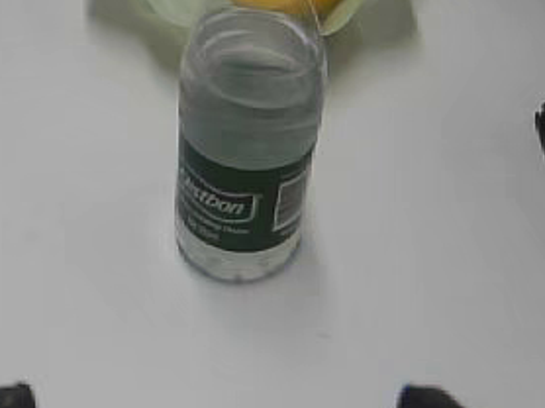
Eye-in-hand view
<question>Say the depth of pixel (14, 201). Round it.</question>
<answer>Its depth is about 46 centimetres.</answer>
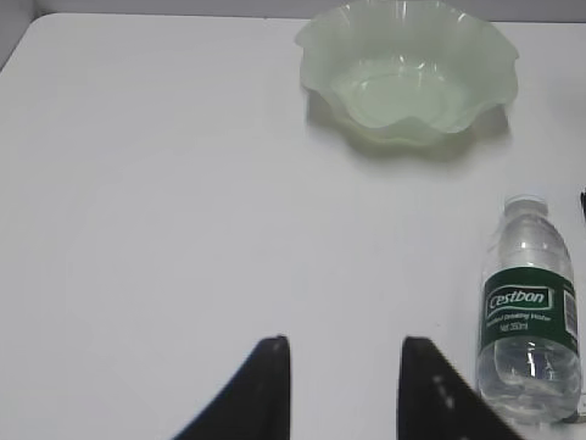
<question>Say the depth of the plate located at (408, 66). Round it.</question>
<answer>Its depth is about 64 centimetres.</answer>
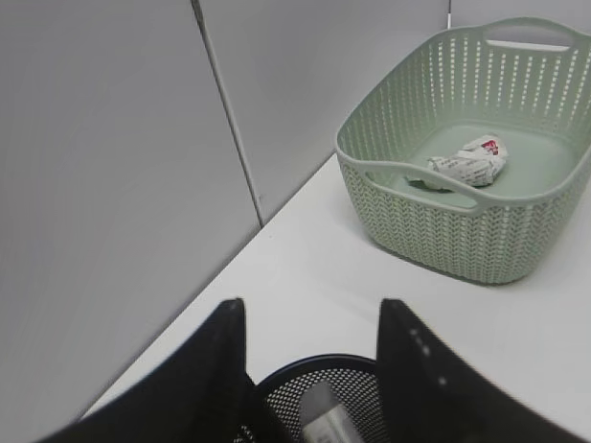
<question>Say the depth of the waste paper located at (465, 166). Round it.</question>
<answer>Its depth is about 39 centimetres.</answer>
